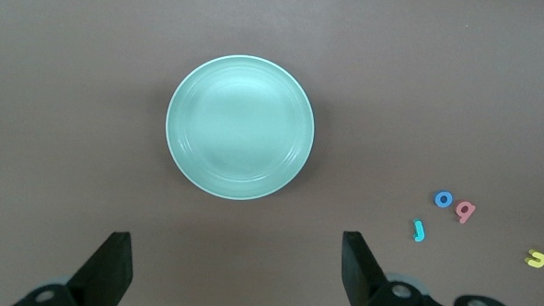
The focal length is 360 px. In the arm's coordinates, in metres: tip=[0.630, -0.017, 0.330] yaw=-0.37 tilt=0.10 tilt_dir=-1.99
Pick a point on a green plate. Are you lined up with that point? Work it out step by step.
Green plate: at (239, 126)
Going straight down, the gripper lands at: (254, 103)
Error right in the image ≈ -0.021 m
Error up in the image ≈ -0.032 m
Image right, in the arm's axes = (cos(yaw), sin(yaw)) = (cos(-0.37), sin(-0.37)) = (0.932, -0.362)
Image up, in the arm's axes = (-sin(yaw), cos(yaw)) = (0.362, 0.932)
Move = error right × image right + error up × image up = -0.021 × (0.932, -0.362) + (-0.032) × (0.362, 0.932) = (-0.031, -0.022) m
Target = tip + move = (0.630, -0.017) + (-0.031, -0.022) = (0.599, -0.039) m
Distance to move = √((-0.031)² + (-0.022)²) = 0.038 m
Lined up (within 0.02 m)? 0.038 ≥ 0.02, so no
